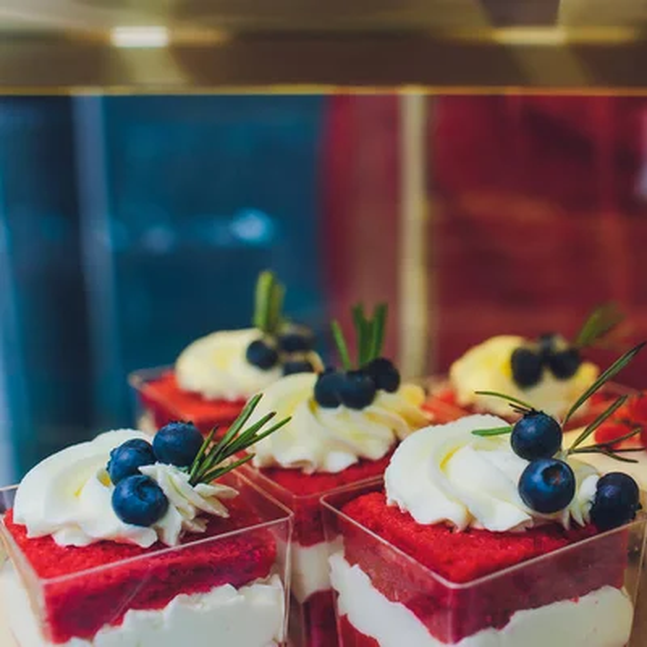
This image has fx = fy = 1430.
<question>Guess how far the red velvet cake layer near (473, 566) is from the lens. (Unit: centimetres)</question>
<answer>31.6 cm.</answer>
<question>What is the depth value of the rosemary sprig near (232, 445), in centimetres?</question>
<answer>34.8 cm.</answer>
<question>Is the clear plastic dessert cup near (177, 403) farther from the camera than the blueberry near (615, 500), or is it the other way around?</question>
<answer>The clear plastic dessert cup.</answer>
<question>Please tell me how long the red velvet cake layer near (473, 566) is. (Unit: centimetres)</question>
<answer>6.2 cm.</answer>
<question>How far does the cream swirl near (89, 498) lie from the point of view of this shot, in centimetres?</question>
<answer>33.0 cm.</answer>
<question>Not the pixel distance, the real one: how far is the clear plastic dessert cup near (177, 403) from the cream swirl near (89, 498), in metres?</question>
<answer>0.132 m.</answer>
